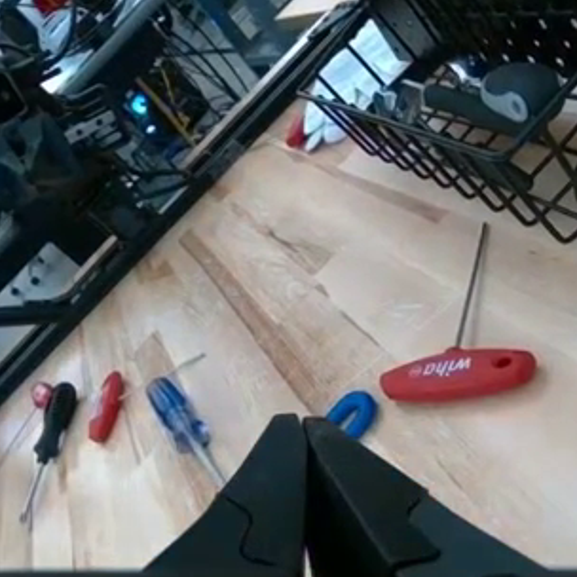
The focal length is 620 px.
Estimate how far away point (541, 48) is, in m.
0.355
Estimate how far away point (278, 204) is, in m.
0.571
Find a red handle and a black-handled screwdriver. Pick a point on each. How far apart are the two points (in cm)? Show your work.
Red handle: pixel (460, 374), depth ≈ 27.7 cm
Black-handled screwdriver: pixel (63, 397), depth ≈ 59.8 cm
Gap in the image plane ≈ 27.5 cm
Depth gap = 59.8 − 27.7 = 32.1 cm
Distance = √(gap in the image plane² + depth gap²) = √(27.5² + 32.1²) = 42.3 cm
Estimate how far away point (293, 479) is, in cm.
7.9
